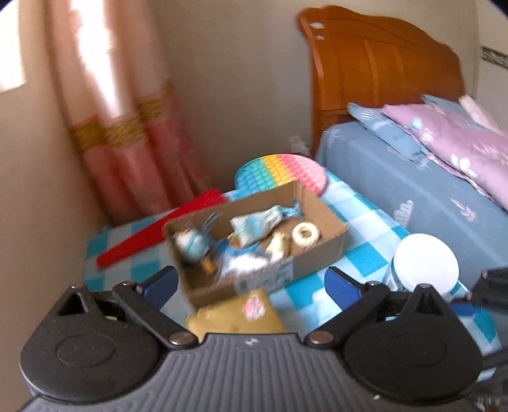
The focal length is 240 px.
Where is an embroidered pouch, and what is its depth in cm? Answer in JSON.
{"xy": [257, 223], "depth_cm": 37.5}
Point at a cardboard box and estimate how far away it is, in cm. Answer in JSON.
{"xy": [314, 254], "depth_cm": 29.6}
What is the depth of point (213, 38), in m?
0.82
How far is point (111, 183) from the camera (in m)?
0.52
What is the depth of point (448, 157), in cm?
64.3
